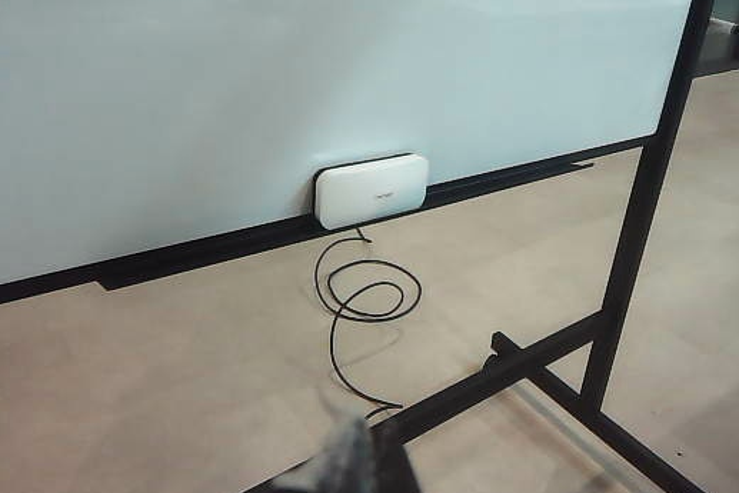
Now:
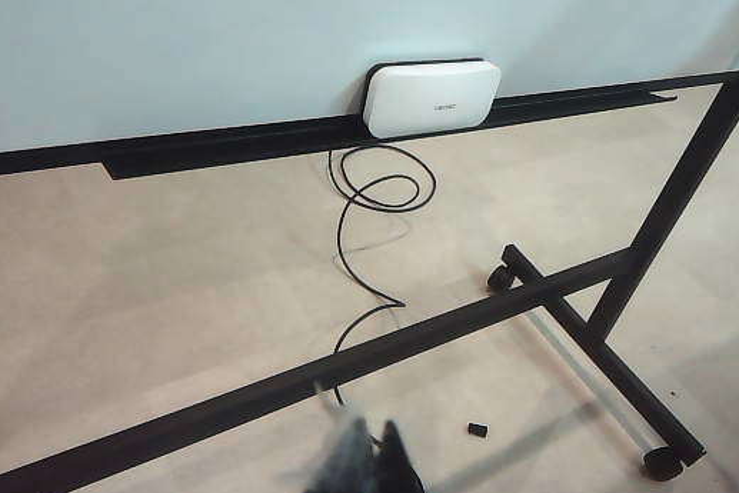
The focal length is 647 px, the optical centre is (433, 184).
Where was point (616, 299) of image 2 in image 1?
[601, 363]
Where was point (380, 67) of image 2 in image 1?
[323, 171]
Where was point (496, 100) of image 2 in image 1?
[431, 187]
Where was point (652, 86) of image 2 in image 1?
[573, 158]
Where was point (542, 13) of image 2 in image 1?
[455, 109]
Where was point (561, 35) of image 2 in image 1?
[476, 124]
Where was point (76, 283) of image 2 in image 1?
[83, 436]
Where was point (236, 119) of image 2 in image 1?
[207, 230]
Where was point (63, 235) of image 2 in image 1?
[67, 391]
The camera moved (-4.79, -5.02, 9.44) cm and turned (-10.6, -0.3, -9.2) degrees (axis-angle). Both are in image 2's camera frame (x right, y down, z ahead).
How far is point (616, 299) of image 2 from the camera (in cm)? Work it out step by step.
Match in image 1: (601, 363)
Lens distortion: small
Corrected for the turn = (601, 363) rotated by (10.6, 0.3, 9.2) degrees = (578, 263)
Disparity in x = 578 - 616 = -38 px
Pixels from centre = 578 - 433 = 145 px
Depth = (focal length × move right - pixels from centre × move ahead) / disparity = (647 × (-4.79) - 145 × 9.44) / (-38) = (-3099.13 - 1368.8) / (-38) = -4467.93 / (-38) = 117.6 cm
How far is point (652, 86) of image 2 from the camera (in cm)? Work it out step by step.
Match in image 1: (573, 158)
Lens distortion: small
Corrected for the turn = (573, 158) rotated by (10.6, 0.3, 9.2) degrees = (592, 60)
Disparity in x = 592 - 652 = -60 px
Pixels from centre = 592 - 433 = 159 px
Depth = (focal length × move right - pixels from centre × move ahead) / disparity = (647 × (-4.79) - 159 × 9.44) / (-60) = (-3099.13 - 1500.96) / (-60) = -4600.09 / (-60) = 76.7 cm
